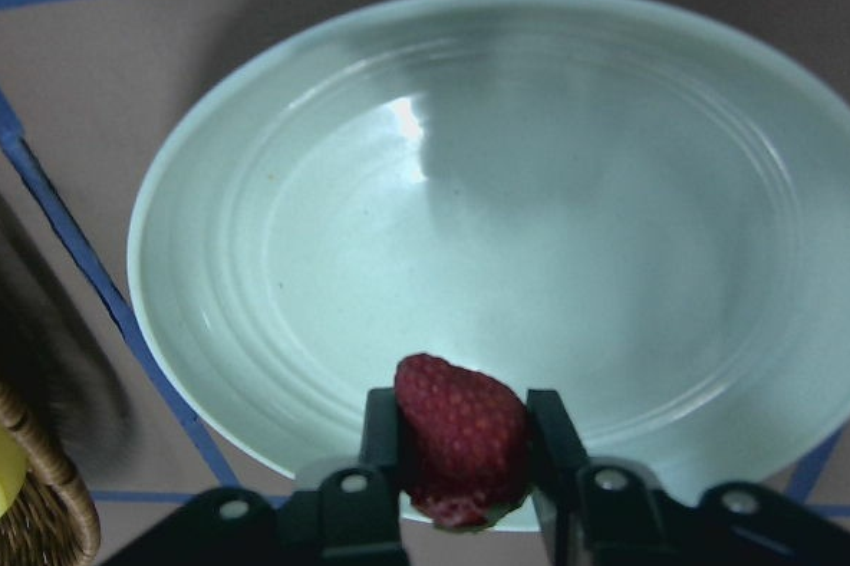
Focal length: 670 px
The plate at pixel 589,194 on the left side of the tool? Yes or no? No
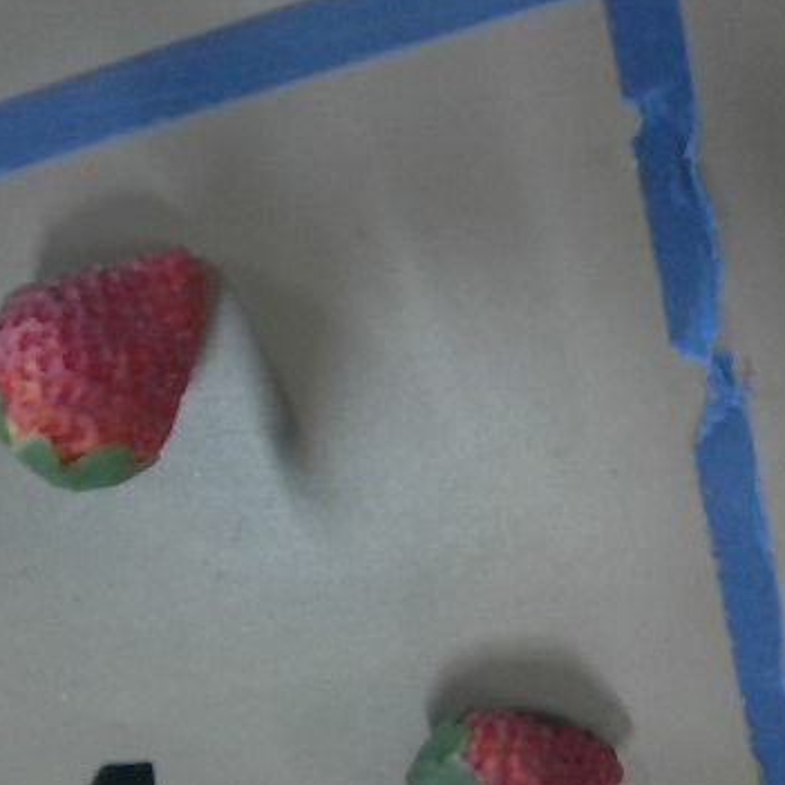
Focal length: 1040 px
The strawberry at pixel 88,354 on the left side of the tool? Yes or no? Yes
